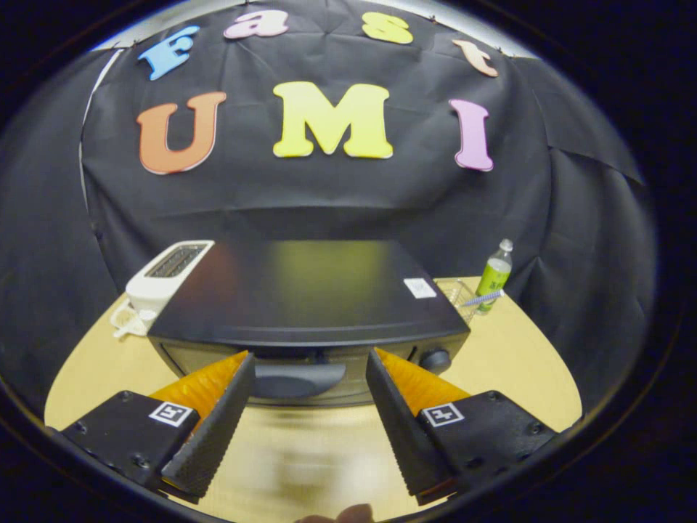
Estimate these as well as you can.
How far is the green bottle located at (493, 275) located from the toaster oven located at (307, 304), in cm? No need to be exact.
43 cm.
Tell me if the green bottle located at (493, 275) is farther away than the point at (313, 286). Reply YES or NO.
YES.
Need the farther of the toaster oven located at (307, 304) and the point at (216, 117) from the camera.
The point at (216, 117).
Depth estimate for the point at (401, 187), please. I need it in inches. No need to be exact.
27 in.
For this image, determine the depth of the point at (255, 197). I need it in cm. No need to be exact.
61 cm.
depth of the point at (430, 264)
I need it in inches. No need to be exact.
32 in.
